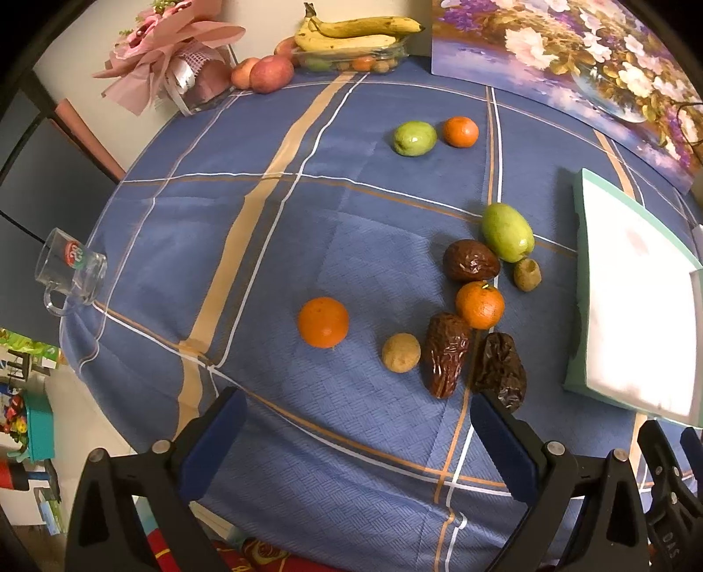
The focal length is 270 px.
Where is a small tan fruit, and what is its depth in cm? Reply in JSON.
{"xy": [401, 348], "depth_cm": 17.2}
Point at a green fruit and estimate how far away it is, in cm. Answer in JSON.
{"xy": [509, 235], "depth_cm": 17.2}
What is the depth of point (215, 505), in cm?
16.5
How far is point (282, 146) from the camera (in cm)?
26.9
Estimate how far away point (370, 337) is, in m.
0.195
